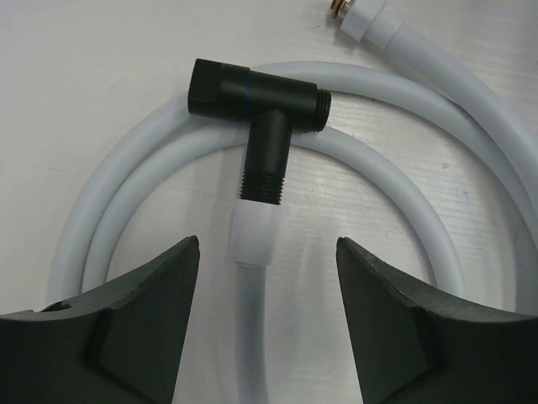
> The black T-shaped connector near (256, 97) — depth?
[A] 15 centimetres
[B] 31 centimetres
A
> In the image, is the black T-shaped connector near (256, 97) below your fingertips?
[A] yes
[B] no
B
